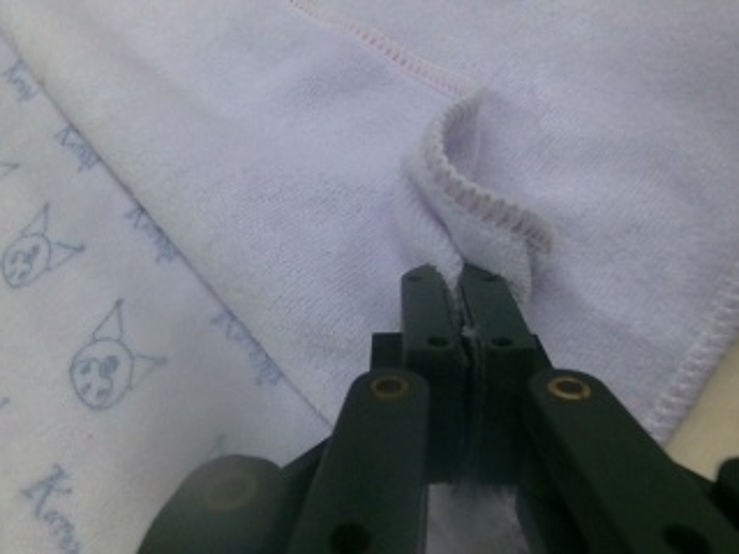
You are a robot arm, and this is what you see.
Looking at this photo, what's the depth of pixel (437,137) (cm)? ~11 cm
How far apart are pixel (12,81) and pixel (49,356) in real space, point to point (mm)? ~132 mm
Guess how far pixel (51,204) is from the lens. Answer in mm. ~180 mm
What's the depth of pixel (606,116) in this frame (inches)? ~5 in
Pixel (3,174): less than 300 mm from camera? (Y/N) Y
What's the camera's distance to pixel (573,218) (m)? ~0.11 m
